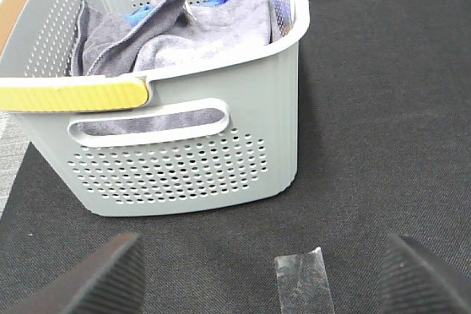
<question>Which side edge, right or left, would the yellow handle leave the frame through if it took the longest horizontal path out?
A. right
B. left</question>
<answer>A. right</answer>
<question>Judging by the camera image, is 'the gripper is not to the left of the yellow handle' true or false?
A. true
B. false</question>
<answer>A. true</answer>
